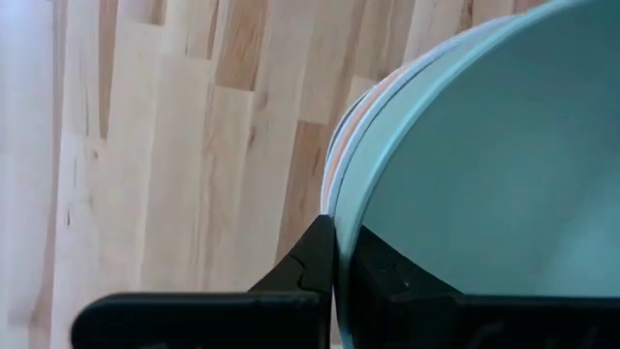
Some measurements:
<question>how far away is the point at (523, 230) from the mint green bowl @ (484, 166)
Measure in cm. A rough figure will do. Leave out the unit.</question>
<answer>4</answer>
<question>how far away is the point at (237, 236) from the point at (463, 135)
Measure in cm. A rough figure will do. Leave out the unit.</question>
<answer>26</answer>
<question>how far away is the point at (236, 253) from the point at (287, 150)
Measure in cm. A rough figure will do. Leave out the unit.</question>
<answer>12</answer>
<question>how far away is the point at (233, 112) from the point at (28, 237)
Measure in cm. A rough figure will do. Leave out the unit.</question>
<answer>25</answer>
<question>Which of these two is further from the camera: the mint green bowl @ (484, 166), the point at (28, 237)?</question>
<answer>point at (28, 237)</answer>
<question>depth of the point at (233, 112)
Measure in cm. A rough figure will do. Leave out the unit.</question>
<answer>30</answer>
